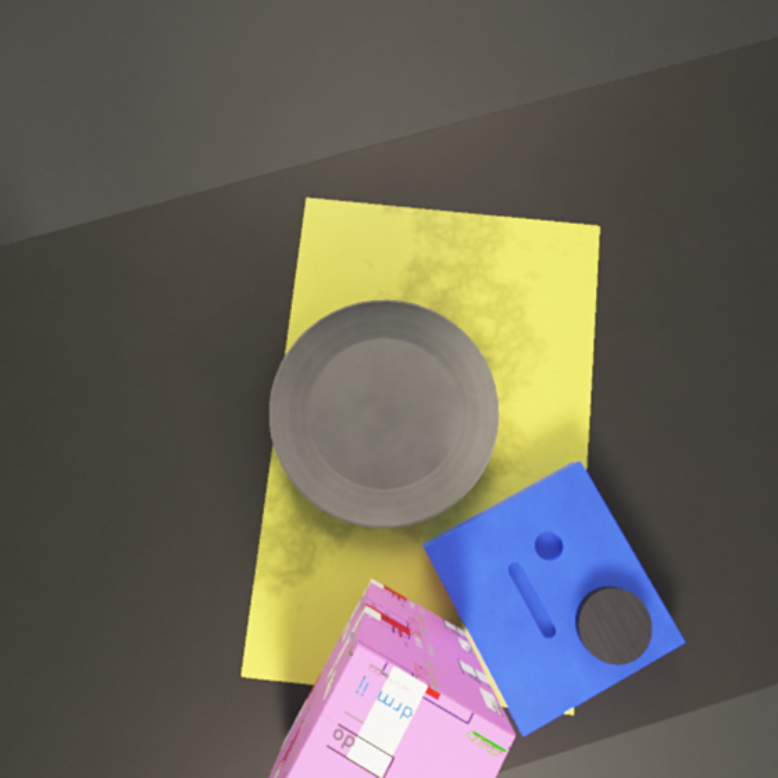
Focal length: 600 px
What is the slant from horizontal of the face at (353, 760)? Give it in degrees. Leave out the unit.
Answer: 0
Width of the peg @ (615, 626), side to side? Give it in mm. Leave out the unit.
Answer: 53
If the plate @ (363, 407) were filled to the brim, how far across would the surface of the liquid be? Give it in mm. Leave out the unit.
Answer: 180
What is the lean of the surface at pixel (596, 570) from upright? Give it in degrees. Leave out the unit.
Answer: 90
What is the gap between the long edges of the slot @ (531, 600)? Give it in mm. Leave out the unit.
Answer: 11
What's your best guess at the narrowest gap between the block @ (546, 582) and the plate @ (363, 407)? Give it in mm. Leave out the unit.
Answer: 15
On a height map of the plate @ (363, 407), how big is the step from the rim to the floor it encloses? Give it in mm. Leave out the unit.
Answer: 11
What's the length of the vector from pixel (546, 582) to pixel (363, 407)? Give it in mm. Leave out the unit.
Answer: 194
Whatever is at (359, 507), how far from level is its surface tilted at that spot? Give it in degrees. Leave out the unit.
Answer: 21
